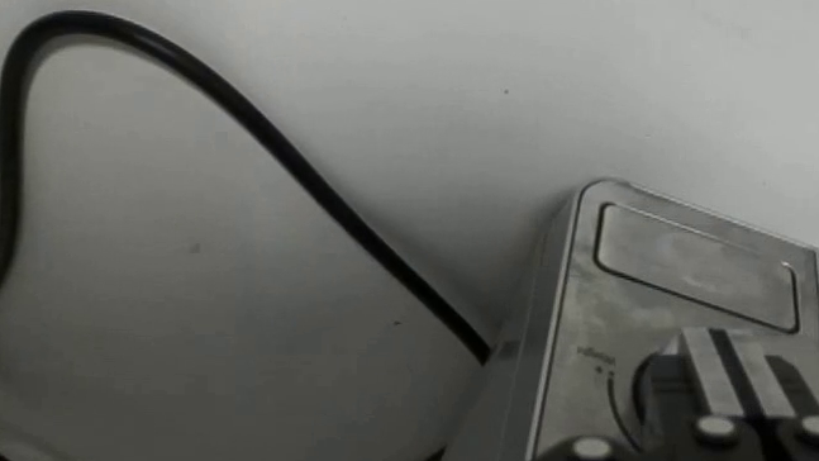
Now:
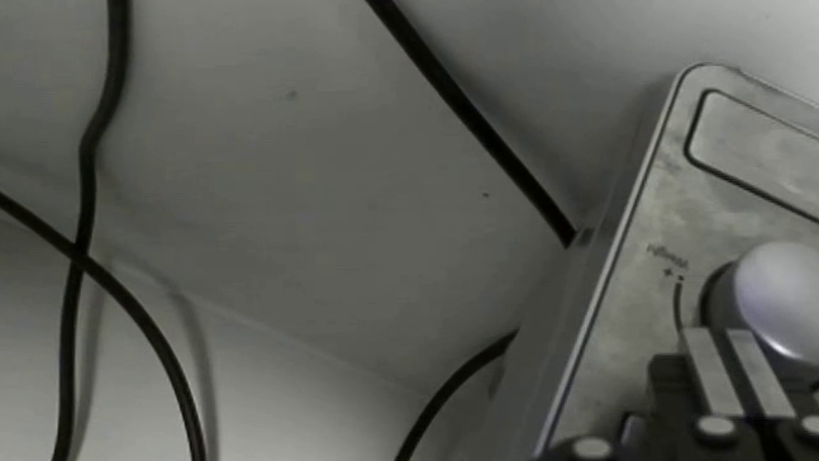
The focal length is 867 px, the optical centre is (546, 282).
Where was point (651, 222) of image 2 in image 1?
[576, 326]
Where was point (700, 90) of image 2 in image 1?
[598, 204]
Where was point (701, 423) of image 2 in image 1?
on the gripper
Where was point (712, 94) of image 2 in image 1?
[609, 207]
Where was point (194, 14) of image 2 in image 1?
[91, 180]
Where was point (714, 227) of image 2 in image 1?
[632, 324]
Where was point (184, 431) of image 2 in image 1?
out of view
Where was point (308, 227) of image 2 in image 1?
[214, 376]
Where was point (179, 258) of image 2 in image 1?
[72, 427]
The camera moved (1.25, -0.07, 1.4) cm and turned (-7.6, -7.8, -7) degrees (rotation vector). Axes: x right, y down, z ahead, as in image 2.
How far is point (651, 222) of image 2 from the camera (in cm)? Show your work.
Same point in image 1: (576, 326)
Lens distortion: small
With the camera's turn undone = (576, 326) rotated by (7.6, 7.8, 7) degrees = (697, 221)
Disparity in x = 697 - 651 = 46 px
Pixels from centre = 697 - 546 = 151 px
Depth = (focal length × move right - pixels from centre × move ahead) / disparity = (867 × 1.25 - 151 × 1.4) / 46 = (1083.75 - 211.4) / 46 = 872.35 / 46 = 19.0 cm
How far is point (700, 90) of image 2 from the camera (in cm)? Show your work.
Same point in image 1: (598, 204)
Lens distortion: small
With the camera's turn undone = (598, 204) rotated by (7.6, 7.8, 7) degrees = (737, 98)
Disparity in x = 737 - 700 = 37 px
Pixels from centre = 737 - 546 = 191 px
Depth = (focal length × move right - pixels from centre × move ahead) / disparity = (867 × 1.25 - 191 × 1.4) / 37 = (1083.75 - 267.4) / 37 = 816.35 / 37 = 22.1 cm
